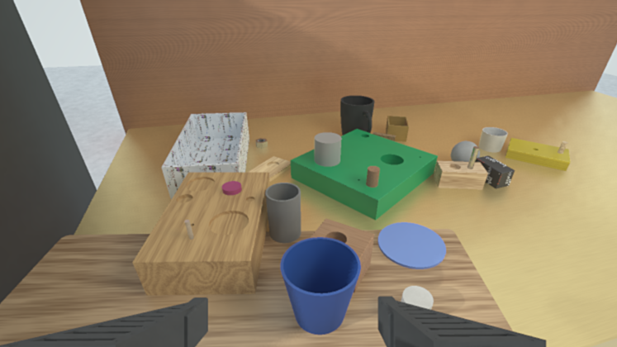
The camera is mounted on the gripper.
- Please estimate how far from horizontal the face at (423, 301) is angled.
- 0°
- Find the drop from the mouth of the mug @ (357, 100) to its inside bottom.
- 8 cm
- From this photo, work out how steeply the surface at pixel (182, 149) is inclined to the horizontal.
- 90°
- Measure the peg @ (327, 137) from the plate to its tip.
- 5 cm
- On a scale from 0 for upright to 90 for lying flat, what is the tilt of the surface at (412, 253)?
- 90°
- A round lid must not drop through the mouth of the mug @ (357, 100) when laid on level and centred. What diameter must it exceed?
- 7 cm
